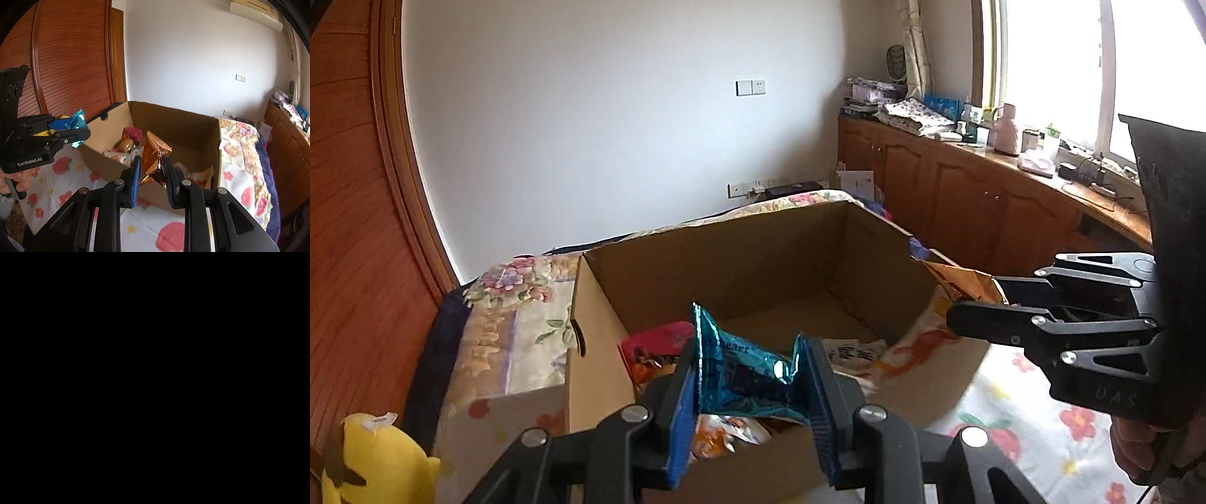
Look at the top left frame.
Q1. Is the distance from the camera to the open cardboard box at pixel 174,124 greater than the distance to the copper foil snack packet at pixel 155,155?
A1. yes

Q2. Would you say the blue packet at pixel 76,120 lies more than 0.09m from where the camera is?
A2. yes

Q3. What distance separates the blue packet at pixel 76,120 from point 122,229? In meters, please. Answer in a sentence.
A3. The estimated distance from point 122,229 to the blue packet at pixel 76,120 is 0.223m.

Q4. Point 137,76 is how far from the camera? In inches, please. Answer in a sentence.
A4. Looking through the camera, point 137,76 is about 79.2in away.

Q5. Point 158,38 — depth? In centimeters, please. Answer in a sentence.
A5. Point 158,38 is at a depth of 149.0cm.

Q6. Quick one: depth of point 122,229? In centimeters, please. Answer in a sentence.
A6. Point 122,229 lies at roughly 16.9cm from the camera.

